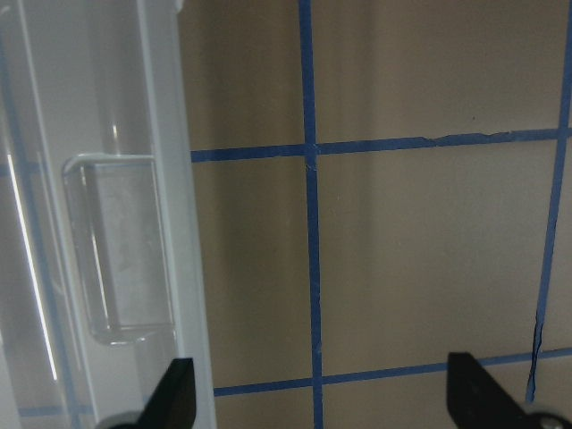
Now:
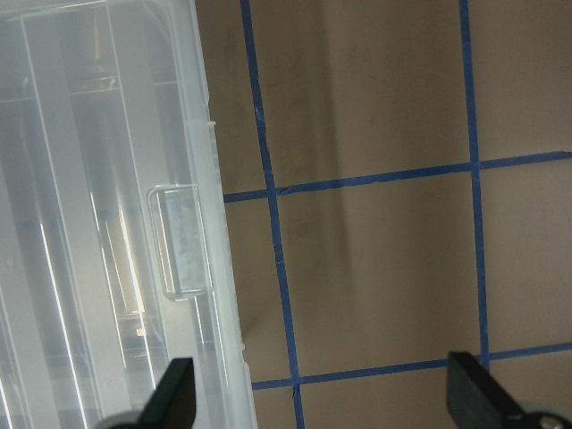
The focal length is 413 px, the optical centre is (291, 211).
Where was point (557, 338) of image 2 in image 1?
[402, 360]
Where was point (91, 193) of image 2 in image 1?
out of view
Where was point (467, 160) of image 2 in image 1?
[301, 141]
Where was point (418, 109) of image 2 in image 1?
[236, 66]
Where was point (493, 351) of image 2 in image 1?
[327, 374]
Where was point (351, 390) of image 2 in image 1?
hidden
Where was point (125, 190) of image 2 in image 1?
out of view
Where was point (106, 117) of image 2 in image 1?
out of view
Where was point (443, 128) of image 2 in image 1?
[270, 95]
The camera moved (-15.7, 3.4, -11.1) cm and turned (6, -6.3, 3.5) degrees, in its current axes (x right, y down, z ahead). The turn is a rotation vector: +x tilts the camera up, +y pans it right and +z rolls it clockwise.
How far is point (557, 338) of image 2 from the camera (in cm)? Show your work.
In image 1: (402, 360)
Lens distortion: small
Corrected for the turn = (402, 360) rotated by (-6, 6.3, -3.5) degrees = (470, 409)
Disparity in x = 470 - 557 = -87 px
Pixels from centre = 470 - 291 = 179 px
Depth = (focal length × move right - pixels from centre × move ahead) / disparity = (413 × (-15.7) - 179 × (-11.1)) / (-87) = (-6484.1 - (-1986.9)) / (-87) = -4497.2 / (-87) = 51.7 cm
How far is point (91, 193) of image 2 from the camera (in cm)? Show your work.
In image 1: out of view, so can't triangulate
Estimated depth ≈ 43.3 cm
